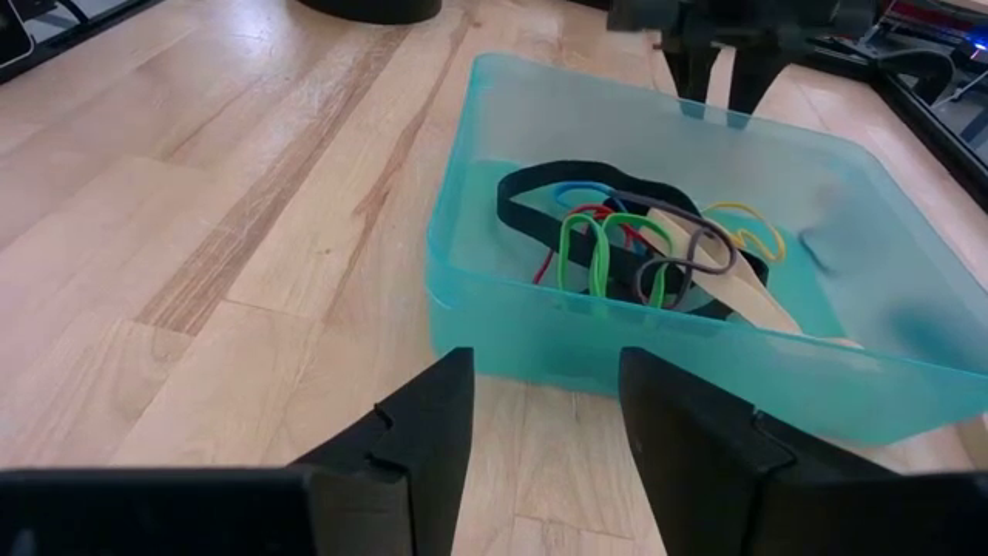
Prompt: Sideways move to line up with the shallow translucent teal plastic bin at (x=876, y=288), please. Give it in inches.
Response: Maybe 8.0in to the right.

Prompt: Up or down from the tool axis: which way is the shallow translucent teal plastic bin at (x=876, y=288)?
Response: It's down in the gripper's frame.

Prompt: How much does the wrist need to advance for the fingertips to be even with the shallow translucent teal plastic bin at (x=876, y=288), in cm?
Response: About 16.8cm along the axis.

